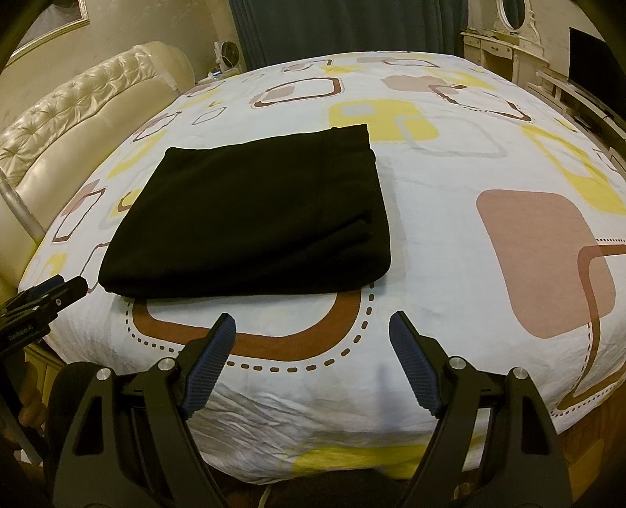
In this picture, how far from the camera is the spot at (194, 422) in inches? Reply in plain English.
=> Roughly 5.2 inches.
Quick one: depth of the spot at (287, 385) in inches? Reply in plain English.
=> It's 5.6 inches away.
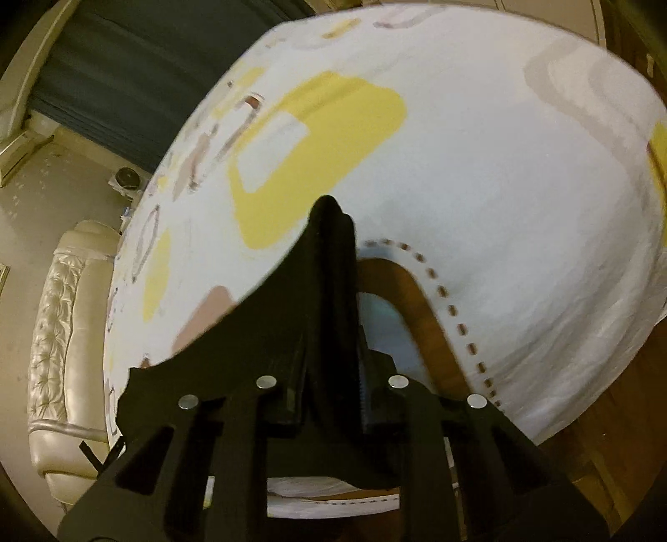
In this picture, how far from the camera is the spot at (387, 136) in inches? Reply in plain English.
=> Roughly 6.9 inches.
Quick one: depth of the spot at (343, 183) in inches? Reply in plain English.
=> It's 7.4 inches away.
